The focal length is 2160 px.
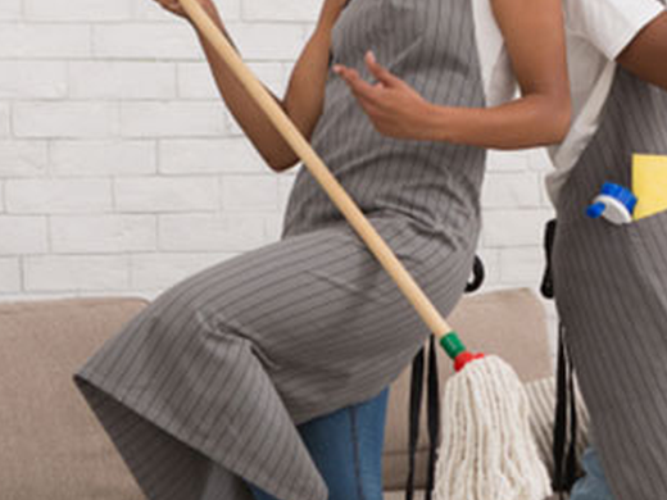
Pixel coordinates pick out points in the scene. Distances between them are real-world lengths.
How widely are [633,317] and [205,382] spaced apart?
0.61 metres

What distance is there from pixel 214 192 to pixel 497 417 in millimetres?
1889

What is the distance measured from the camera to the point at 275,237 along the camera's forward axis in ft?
14.1

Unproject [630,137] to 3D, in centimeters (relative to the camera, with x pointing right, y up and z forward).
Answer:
(39, 15, 279)

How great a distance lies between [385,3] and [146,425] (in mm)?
585

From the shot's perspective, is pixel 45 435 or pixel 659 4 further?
pixel 45 435

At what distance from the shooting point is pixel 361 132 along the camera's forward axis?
2597 mm

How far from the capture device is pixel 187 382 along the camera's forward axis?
247cm

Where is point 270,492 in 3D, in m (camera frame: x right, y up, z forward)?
(-0.07, -0.28, 2.48)

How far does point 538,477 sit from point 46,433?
1.42 meters

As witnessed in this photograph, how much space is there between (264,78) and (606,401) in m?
1.66

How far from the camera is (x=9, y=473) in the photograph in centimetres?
366

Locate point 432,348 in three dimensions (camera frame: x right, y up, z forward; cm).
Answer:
(13, -13, 291)

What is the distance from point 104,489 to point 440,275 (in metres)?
1.29

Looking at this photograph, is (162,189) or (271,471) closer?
(271,471)

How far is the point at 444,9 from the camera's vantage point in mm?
2600

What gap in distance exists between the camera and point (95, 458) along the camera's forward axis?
371 cm

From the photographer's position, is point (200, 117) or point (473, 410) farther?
point (200, 117)

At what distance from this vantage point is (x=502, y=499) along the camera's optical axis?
2453mm

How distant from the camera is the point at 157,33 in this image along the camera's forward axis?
4.27m

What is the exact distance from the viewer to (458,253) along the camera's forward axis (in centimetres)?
260
